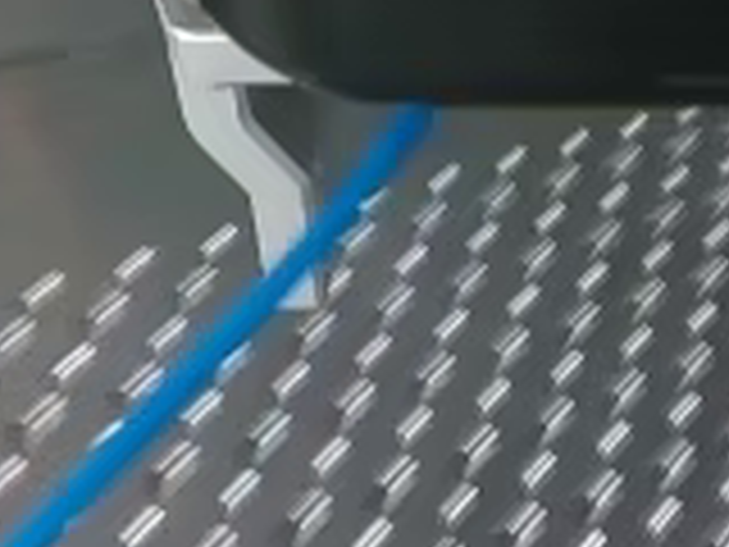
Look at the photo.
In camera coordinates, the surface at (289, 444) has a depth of 29 centimetres.
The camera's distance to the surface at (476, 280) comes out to 32 centimetres.
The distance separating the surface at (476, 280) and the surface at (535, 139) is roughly 5 centimetres.
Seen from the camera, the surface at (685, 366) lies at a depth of 32 centimetres.
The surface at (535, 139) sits 36 centimetres from the camera.
